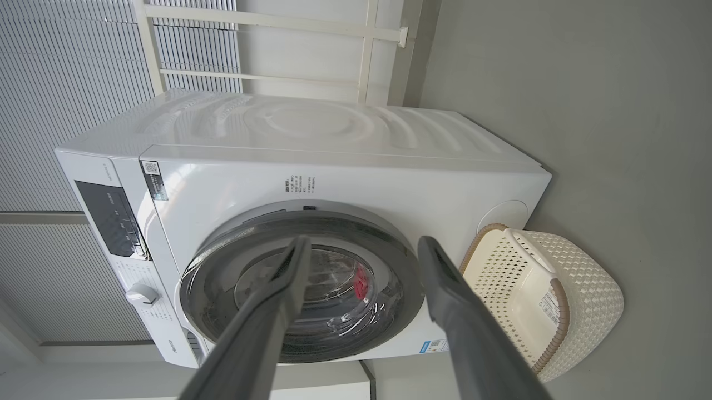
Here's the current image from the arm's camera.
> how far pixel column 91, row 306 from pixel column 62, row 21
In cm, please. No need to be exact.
186 cm
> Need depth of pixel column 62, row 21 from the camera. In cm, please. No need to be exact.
108 cm
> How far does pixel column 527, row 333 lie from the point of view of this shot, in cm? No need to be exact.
59 cm
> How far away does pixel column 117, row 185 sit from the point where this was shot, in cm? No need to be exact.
41 cm
